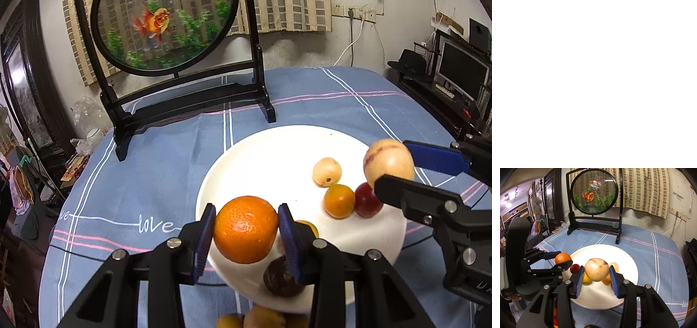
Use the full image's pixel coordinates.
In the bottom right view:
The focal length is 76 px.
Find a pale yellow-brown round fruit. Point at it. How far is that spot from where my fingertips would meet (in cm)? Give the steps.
Where the fingertips would meet: pixel (598, 269), depth ≈ 12.9 cm
Pale yellow-brown round fruit: pixel (596, 271), depth ≈ 10.6 cm
Forward = object depth - fingertip depth = 10.6 - 12.9 = -2.3 cm
Right of the fingertips ≈ -0.2 cm
Down from the fingertips ≈ -0.3 cm
Straight-line distance = √(forward² + right² + down²) = √((-2.3)² + (-0.2)² + (-0.3)²) = 2.3 cm
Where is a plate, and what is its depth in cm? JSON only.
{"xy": [625, 261], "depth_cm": 26.4}
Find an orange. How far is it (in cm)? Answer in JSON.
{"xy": [563, 258], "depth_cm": 16.6}
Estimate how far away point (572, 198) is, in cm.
39.3
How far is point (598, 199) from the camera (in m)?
0.35
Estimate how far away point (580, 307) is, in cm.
16.5
